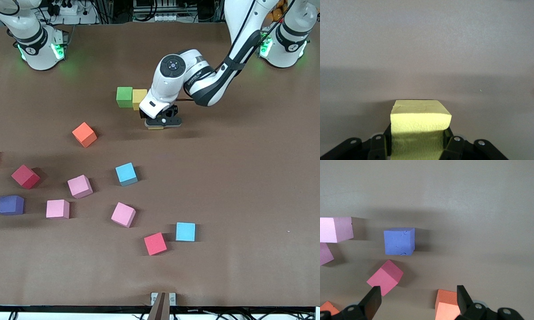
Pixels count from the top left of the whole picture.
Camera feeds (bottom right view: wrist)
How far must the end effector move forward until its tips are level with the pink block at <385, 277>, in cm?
15.5 cm.

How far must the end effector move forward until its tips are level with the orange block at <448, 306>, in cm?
15.3 cm.

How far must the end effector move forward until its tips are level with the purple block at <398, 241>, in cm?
14.3 cm.

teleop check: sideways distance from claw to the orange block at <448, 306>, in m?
0.066 m to the right.

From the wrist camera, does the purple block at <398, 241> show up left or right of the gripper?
Left.

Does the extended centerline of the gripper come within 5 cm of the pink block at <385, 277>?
No.

